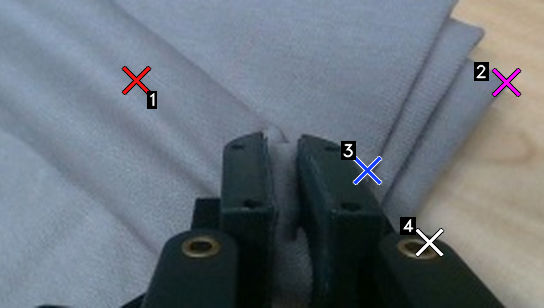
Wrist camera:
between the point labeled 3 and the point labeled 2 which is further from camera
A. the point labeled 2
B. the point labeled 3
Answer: A
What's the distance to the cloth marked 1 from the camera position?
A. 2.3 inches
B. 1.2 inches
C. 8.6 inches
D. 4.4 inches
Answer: D
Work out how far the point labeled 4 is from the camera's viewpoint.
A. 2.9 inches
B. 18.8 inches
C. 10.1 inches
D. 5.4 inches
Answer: A
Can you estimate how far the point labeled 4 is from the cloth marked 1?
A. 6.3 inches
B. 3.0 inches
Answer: B
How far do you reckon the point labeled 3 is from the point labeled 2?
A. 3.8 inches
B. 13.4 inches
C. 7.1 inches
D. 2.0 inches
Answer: D
